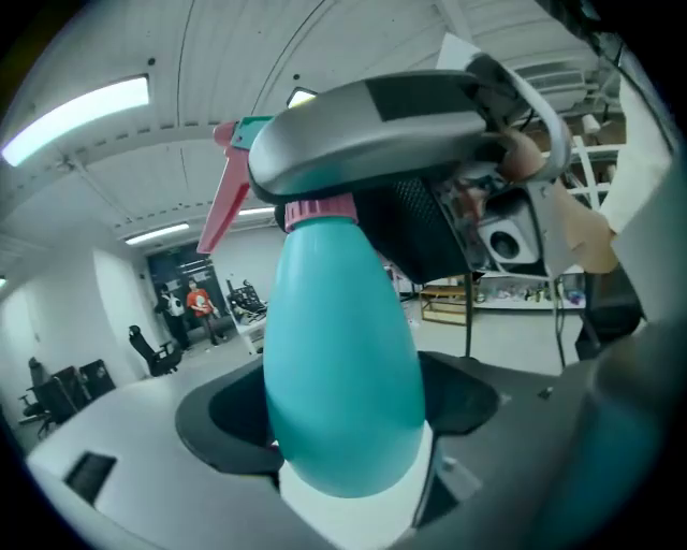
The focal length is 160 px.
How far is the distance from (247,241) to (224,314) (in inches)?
95.98

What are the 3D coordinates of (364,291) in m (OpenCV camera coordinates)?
(0.010, 0.008, 0.074)

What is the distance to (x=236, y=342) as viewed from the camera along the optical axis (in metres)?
3.221

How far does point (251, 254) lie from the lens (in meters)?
4.852

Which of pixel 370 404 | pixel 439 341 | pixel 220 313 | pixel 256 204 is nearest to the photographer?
pixel 370 404

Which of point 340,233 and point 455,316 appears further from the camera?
point 455,316

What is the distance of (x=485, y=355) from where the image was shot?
135.5 cm

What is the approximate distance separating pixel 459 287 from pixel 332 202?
8.717ft

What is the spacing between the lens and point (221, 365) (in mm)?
2336

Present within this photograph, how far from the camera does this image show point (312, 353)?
6.2 cm

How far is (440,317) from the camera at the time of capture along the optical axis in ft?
7.339

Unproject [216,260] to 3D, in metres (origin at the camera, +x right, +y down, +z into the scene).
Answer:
(-3.818, -0.428, 4.186)

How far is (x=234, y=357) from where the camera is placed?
2.591 m

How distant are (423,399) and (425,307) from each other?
2812mm

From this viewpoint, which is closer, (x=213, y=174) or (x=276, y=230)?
(x=213, y=174)

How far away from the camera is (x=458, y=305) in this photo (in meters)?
2.185

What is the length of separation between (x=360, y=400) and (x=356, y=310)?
38 mm

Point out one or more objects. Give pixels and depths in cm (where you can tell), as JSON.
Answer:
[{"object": "pink trigger", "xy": [224, 198]}, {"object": "pink collar", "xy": [319, 212], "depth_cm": 8.0}]
